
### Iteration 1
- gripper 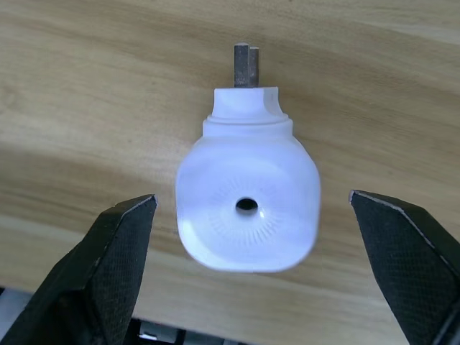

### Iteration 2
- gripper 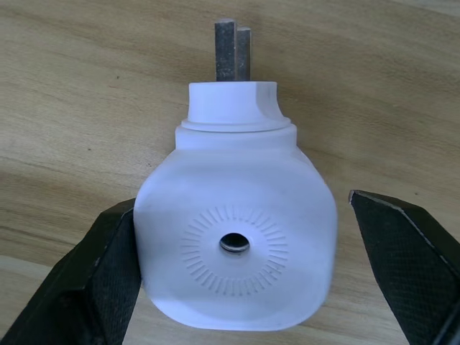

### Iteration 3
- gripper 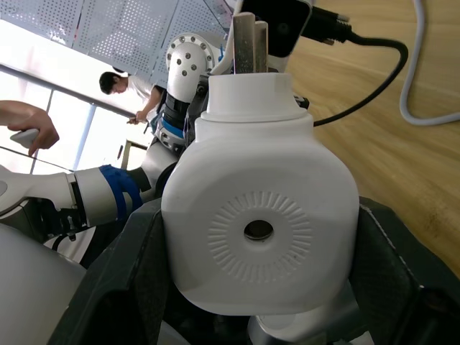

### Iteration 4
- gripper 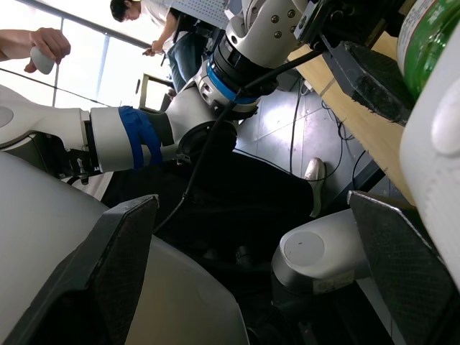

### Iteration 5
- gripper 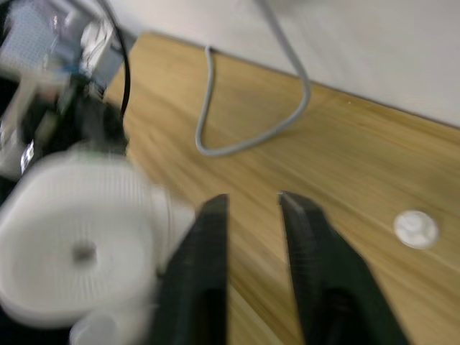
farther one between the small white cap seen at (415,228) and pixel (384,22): the small white cap seen at (415,228)
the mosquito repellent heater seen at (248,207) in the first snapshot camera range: 11.2 centimetres
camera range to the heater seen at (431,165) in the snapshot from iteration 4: 6.0 centimetres
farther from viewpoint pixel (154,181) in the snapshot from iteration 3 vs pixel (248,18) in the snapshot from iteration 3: pixel (154,181) in the snapshot from iteration 3
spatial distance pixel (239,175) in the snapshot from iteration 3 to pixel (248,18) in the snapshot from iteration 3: 4.4 centimetres
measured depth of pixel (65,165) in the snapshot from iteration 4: 25.5 centimetres
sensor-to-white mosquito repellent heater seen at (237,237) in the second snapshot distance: 8.2 centimetres
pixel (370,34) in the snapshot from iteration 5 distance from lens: 19.1 centimetres
